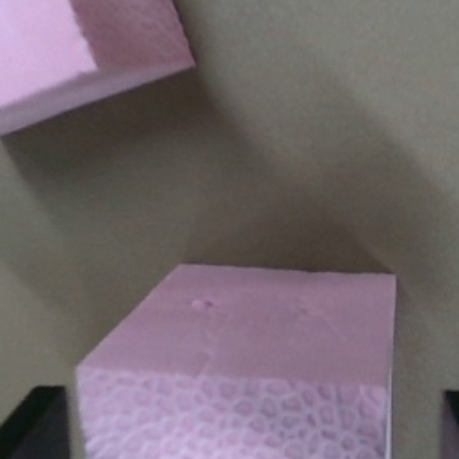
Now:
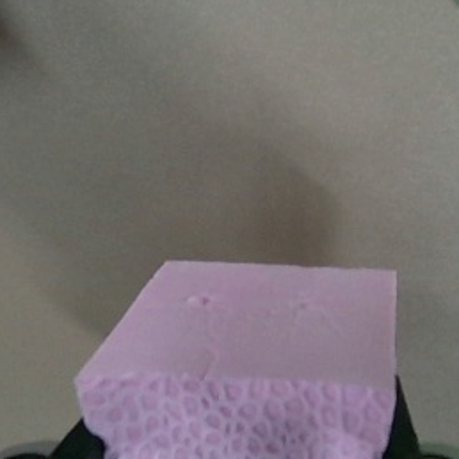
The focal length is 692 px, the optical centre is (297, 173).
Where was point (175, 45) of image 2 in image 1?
[413, 141]
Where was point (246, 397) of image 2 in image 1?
moved
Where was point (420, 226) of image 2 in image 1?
out of view
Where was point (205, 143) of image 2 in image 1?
[435, 252]
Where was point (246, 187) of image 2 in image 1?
out of view
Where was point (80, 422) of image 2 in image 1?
on the gripper
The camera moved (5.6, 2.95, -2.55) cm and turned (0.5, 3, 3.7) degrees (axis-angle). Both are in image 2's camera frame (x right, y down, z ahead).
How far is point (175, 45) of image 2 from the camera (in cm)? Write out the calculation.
Match in image 1: (413, 141)
Lens distortion: small
Corrected for the turn = (413, 141) rotated by (-0.5, -3, -3.7) degrees = (374, 141)
Shift in x = 374 − 175 = 199 px
Pixels from centre = 374 − 297 = 77 px
Depth = (focal length × move right − pixels from centre × move ahead) ÷ shift = (692 × 5.6 − 77 × (-2.55)) ÷ 199 = (3875.2 − (-196.35)) ÷ 199 = 4071.55 ÷ 199 = 20.5 cm
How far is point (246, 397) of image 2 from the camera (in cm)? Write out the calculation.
Match in image 1: it moved, so can't triangulate
Depth by eye ≈ 12.2 cm
